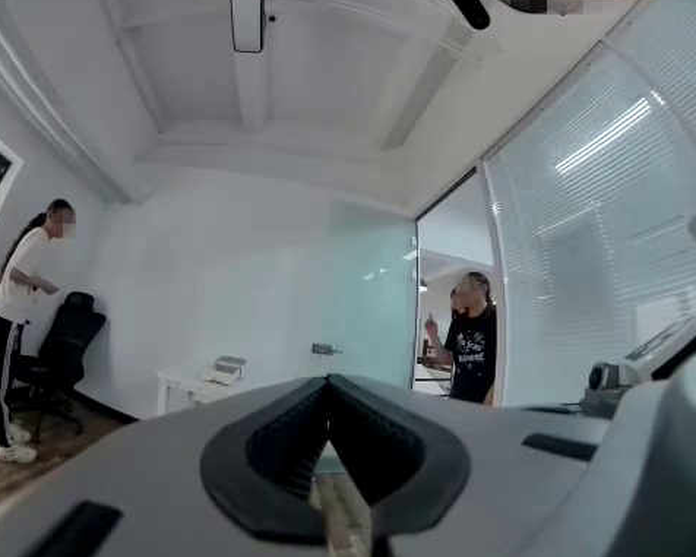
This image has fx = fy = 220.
the white table at pixel x=187, y=380 depth (from camera): 3.1 feet.
